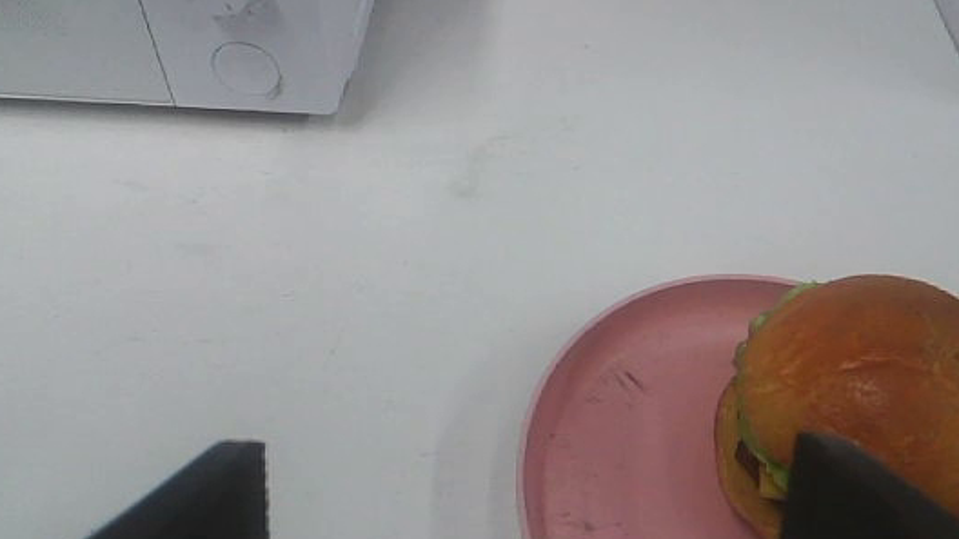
### Would you mind estimating how wide the small round button seen at (246, 68) is? Reply in plain English.
Maybe 3.6 centimeters.

### Next: the burger seen at (879, 362) or the small round button seen at (246, 68), which is closer to the camera? Reply in plain English.
The burger is in front.

